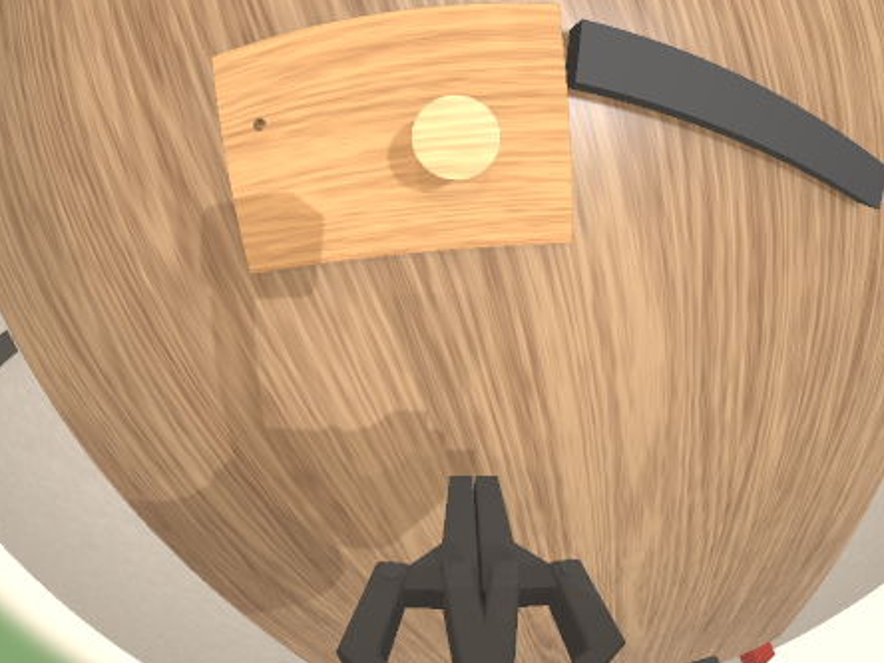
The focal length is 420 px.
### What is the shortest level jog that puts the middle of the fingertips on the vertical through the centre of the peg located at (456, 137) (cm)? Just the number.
9.4

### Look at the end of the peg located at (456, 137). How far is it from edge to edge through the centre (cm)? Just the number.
2.3

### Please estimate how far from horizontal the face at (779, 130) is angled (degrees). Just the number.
0

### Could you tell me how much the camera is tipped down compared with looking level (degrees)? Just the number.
64

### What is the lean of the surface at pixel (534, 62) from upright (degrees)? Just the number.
90

